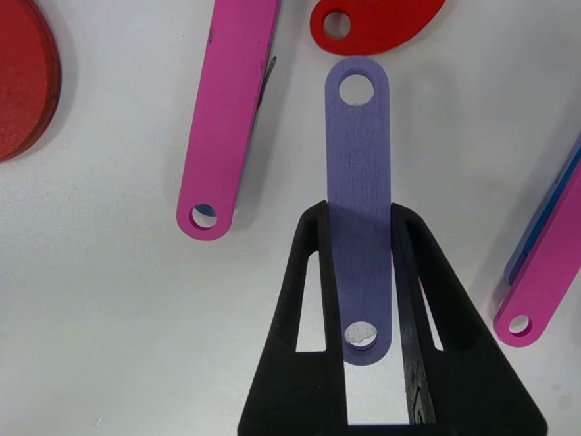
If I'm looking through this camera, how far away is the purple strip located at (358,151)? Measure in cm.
12.0 cm
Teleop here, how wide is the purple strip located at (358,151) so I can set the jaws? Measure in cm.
1.8 cm
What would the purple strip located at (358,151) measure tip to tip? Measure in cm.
9.0 cm
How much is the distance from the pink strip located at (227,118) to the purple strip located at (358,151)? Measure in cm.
5.3 cm
